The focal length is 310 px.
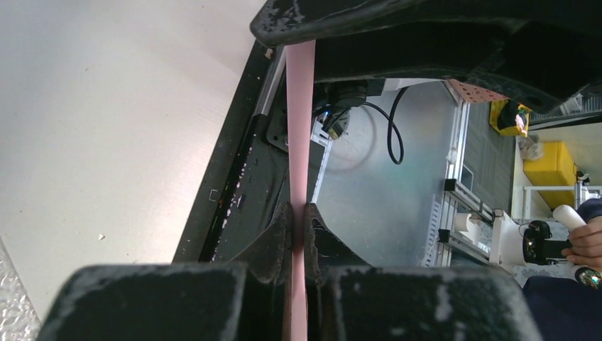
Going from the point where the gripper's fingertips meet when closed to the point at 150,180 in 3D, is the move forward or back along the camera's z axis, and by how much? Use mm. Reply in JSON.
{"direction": "forward", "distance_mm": 159}

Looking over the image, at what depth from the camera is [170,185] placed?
1.051 feet

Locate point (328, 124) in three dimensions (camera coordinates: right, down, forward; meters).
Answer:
(0.039, -0.072, 0.465)

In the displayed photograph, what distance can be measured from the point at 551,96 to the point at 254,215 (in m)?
0.32

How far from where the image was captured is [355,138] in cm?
51.6

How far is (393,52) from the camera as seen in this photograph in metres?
0.13

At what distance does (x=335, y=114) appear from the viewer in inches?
18.67

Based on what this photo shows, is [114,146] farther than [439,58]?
Yes

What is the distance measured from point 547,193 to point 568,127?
930 millimetres

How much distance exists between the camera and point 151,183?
309 millimetres

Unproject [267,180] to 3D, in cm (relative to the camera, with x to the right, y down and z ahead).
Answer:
(-4.5, 1.1, 39.6)

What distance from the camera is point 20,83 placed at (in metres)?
0.25

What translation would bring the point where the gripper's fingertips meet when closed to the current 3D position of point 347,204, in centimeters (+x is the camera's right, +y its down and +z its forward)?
(7.4, 3.6, 34.6)

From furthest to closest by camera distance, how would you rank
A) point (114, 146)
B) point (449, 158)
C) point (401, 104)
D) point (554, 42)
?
point (449, 158)
point (401, 104)
point (114, 146)
point (554, 42)

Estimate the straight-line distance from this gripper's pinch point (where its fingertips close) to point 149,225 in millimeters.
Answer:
221

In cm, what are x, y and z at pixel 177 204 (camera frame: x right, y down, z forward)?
(-13.4, 3.5, 32.5)

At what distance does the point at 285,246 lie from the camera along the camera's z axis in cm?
9.2

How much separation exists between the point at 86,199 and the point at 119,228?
39 millimetres

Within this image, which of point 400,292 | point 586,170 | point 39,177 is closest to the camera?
point 400,292

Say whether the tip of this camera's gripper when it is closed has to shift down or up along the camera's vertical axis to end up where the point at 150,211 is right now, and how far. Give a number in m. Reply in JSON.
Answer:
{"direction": "down", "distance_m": 0.022}

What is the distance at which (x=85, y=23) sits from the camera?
0.28 metres

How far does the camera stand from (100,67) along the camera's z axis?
28.4cm

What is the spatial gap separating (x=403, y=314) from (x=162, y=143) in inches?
12.97

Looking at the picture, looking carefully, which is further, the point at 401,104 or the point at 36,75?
the point at 401,104

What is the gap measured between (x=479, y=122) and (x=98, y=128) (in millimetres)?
3498

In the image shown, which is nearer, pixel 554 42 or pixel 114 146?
pixel 554 42

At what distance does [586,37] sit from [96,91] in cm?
34.0
